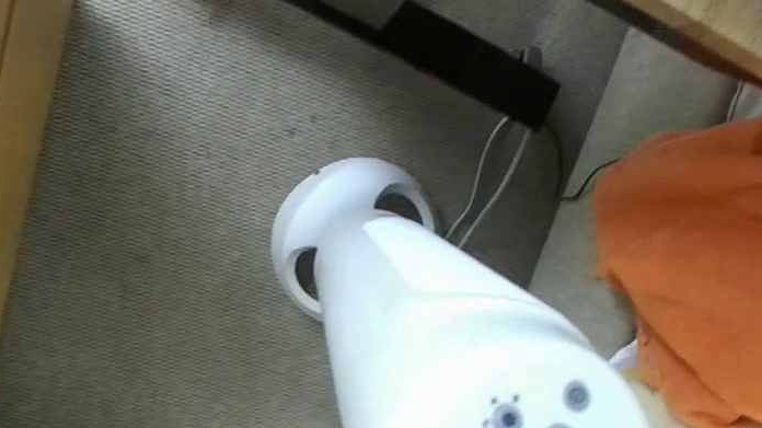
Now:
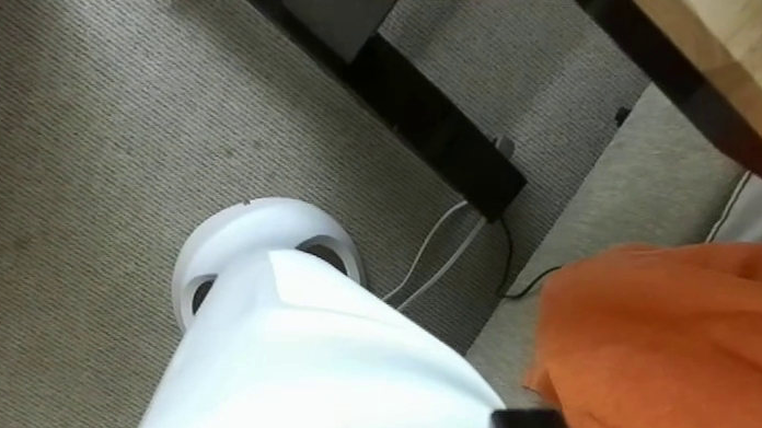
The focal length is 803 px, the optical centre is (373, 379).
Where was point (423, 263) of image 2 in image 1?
[483, 183]
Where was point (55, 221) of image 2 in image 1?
[164, 233]
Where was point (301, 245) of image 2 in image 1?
[378, 200]
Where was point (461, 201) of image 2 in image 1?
[503, 119]
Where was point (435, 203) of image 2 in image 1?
[481, 126]
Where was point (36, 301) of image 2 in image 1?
[167, 304]
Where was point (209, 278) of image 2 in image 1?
[308, 250]
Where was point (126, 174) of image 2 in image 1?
[210, 176]
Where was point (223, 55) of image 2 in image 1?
[264, 48]
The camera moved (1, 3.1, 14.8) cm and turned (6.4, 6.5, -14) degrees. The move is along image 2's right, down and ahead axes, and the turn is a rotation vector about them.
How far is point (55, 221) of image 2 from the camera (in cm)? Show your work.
In image 1: (164, 233)
Lens distortion: small
Corrected for the turn = (164, 233) rotated by (-6.4, -6.5, 14) degrees = (101, 262)
Disparity in x = 101 - 55 = 46 px
Pixels from centre = 101 - 373 = -272 px
Depth = (focal length · move right - pixels from centre · move ahead) / disparity = (803 · 1 - (-272) · 14.8) / 46 = (803 - (-4025.6)) / 46 = 4828.6 / 46 = 105.0 cm
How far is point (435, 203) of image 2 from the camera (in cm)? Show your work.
In image 1: (481, 126)
Lens distortion: small
Corrected for the turn = (481, 126) rotated by (-6.4, -6.5, 14) degrees = (433, 244)
Disparity in y = 244 - 203 = 41 px
Pixels from centre = 244 - 379 = -135 px
Depth = (focal length · move down - pixels from centre · move ahead) / disparity = (803 · 3.1 - (-135) · 14.8) / 41 = (2489.3 - (-1998)) / 41 = 4487.3 / 41 = 109.4 cm
